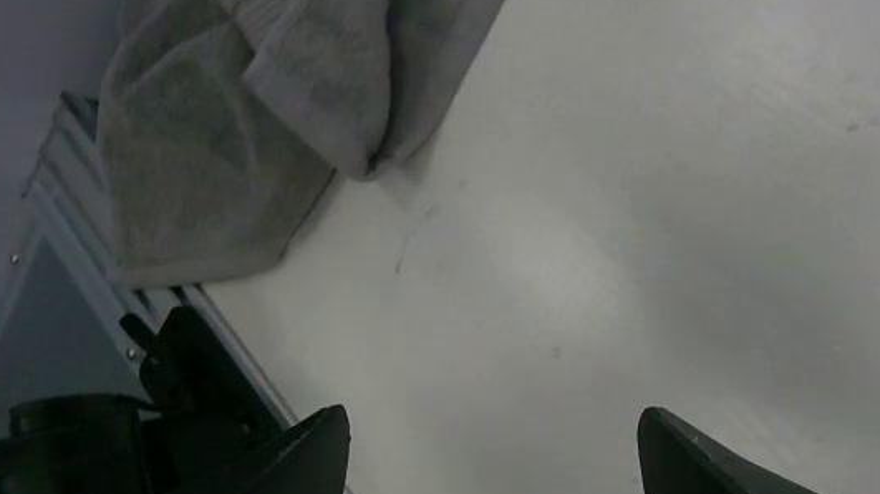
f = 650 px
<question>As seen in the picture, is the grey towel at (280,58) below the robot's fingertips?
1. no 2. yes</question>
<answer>1.</answer>
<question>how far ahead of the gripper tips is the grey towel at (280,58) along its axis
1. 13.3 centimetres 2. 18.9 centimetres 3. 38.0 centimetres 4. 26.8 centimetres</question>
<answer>2.</answer>
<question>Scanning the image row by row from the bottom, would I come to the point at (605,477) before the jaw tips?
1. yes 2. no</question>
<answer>1.</answer>
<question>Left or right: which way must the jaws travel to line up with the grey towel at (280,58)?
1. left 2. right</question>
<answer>1.</answer>
